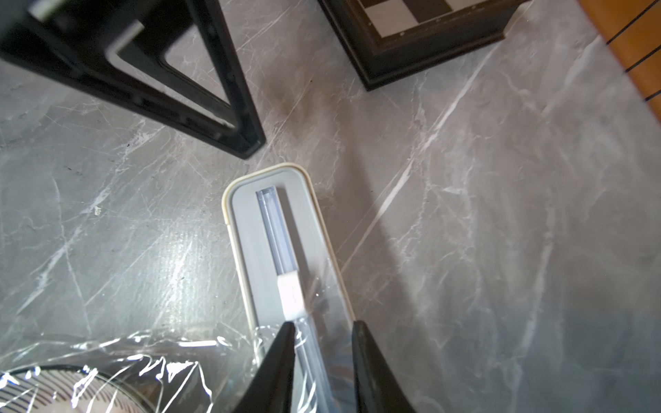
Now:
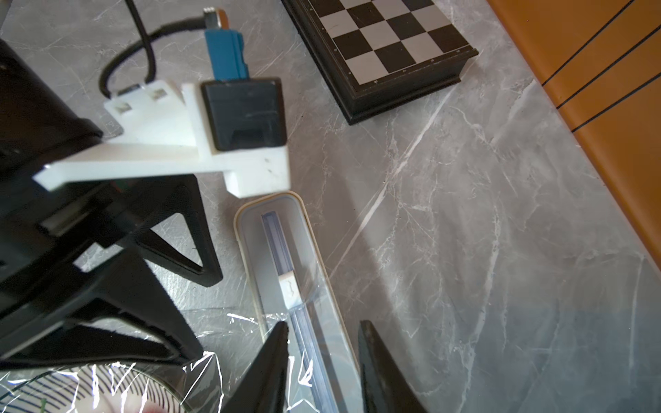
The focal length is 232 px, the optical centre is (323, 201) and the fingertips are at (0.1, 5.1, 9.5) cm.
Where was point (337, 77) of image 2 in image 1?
[354, 30]
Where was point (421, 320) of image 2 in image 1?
[453, 327]
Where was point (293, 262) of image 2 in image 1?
[296, 258]
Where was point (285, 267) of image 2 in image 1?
[286, 265]
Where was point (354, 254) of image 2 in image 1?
[371, 245]
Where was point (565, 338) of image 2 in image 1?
[640, 358]
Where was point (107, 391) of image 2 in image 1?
[70, 397]
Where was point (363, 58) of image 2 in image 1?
[386, 6]
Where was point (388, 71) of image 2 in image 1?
[418, 20]
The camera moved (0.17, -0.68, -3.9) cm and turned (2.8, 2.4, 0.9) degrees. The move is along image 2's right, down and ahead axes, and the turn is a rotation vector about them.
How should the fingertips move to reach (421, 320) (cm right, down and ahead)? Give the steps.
Match in image 1: (453, 327)
Lens distortion: small
Without the rotation = (453, 327) rotated by (-2.8, -2.4, -0.9) degrees = (446, 337)
Shift in x = 446 − 421 = 25 px
Pixels from centre = 446 − 323 = 123 px
Depth = (focal length × move right − pixels from centre × move ahead) / shift = (232 × 0.17 − 123 × (-3.9)) / 25 = (39.44 − (-479.7)) / 25 = 519.14 / 25 = 20.8 cm
Right of the camera ≈ 8.8 cm
Down from the camera ≈ 10.0 cm
Offset = (right, down, depth) − fingertips = (8.8, 10.0, 20.8) − (0.1, 5.1, 9.5) = (8.7, 4.9, 11.3) cm
Would closing now pinch that exact spot? no
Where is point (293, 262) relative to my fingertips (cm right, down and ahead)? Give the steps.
Match in image 1: (296, 258)
Lens distortion: small
Without the rotation = (296, 258) rotated by (-2.8, -2.4, -0.9) degrees = (287, 271)
Shift in y = 271 − 262 = 9 px, too small to triangulate
Depth ≈ 16.1 cm
Right of the camera ≈ -2.1 cm
Down from the camera ≈ 3.9 cm
Offset = (right, down, depth) − fingertips = (-2.1, 3.9, 16.1) − (0.1, 5.1, 9.5) = (-2.2, -1.2, 6.6) cm
Would closing now pinch that exact spot? no
